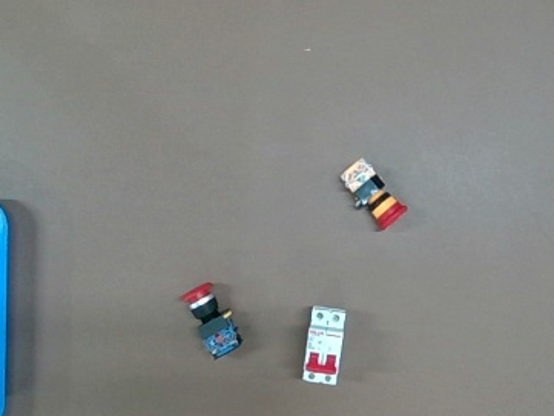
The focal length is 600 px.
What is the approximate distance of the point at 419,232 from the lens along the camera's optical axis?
654 millimetres

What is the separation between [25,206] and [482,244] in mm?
519

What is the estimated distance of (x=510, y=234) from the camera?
2.106ft

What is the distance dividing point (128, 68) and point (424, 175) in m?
0.357

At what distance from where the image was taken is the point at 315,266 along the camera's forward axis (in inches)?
26.26

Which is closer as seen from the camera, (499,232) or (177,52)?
(499,232)

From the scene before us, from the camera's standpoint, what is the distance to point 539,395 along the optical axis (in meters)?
0.632

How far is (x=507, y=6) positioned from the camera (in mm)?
650

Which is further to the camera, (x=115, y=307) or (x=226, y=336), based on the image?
(x=115, y=307)

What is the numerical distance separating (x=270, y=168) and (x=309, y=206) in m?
0.061

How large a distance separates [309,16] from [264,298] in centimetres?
32.3

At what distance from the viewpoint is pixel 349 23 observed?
0.671 meters

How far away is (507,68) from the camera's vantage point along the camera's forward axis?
0.648 m

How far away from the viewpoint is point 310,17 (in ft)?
2.218

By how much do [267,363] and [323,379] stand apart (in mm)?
88

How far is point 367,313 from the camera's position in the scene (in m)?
0.658

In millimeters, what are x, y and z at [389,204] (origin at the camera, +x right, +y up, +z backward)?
(121, 3, -631)

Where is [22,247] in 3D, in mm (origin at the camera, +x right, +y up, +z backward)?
(-286, -45, -707)

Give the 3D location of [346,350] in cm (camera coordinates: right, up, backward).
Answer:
(7.8, -16.0, -66.0)

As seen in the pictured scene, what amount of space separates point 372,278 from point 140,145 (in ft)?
0.990
